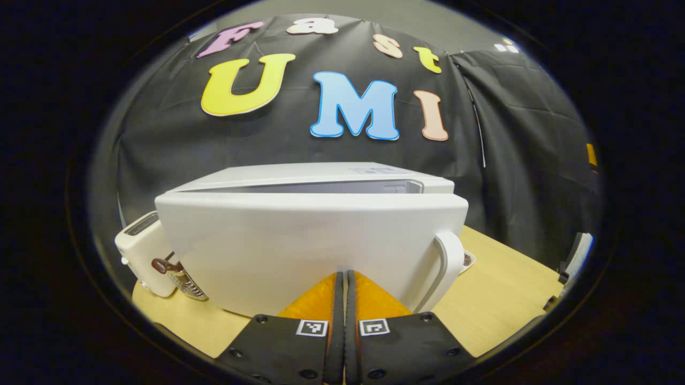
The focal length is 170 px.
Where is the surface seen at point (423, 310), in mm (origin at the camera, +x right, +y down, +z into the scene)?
(91, 148, 135)

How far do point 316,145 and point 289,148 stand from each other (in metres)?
0.092

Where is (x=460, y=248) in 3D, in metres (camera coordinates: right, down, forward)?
(0.113, 0.058, 0.128)

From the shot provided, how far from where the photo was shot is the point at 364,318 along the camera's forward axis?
0.243 feet

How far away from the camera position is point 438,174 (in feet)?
2.392

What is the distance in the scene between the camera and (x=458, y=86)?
72.2 cm

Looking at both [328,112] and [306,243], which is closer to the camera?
[306,243]

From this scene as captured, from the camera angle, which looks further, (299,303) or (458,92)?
(458,92)

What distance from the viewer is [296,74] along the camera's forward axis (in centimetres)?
45.9

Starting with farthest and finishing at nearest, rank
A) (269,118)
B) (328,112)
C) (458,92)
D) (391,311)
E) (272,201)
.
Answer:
(458,92)
(328,112)
(269,118)
(272,201)
(391,311)

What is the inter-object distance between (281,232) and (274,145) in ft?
1.543

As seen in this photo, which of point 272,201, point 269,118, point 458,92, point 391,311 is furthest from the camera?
point 458,92

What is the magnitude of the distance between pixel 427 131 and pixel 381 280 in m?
0.785

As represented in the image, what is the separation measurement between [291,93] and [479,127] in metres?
1.131

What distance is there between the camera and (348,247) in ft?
0.449

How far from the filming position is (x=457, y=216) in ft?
0.476

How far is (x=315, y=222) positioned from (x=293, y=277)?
7.2cm

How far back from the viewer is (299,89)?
47.8cm

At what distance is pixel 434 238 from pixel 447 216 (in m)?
0.027

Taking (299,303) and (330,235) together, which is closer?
(299,303)

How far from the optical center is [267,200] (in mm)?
125

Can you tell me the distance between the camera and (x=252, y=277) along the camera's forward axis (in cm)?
13.6

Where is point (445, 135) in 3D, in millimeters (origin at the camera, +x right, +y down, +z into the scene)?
(534, -359, 724)
